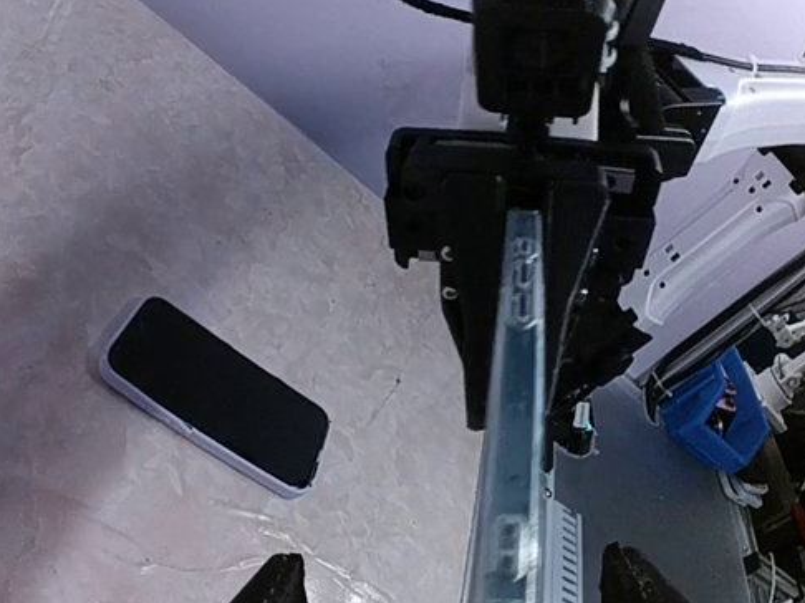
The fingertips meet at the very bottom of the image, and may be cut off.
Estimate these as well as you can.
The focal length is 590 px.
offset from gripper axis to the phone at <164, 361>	0.169 m to the left, 0.093 m down.
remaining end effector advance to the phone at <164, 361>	0.208 m.
